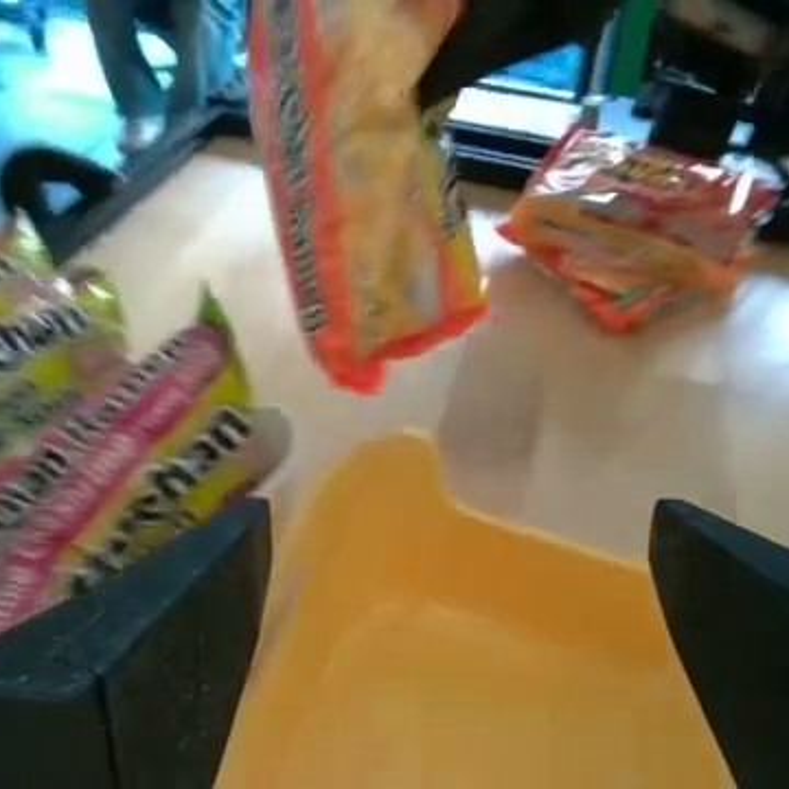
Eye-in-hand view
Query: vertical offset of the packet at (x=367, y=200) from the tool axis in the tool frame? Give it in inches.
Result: 1.5 up
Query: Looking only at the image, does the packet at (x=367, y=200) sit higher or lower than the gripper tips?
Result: higher
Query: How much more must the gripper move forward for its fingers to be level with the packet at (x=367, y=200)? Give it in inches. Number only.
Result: 5.5
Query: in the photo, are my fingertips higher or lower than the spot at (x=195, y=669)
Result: higher
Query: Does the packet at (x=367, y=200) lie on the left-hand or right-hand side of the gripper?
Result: left
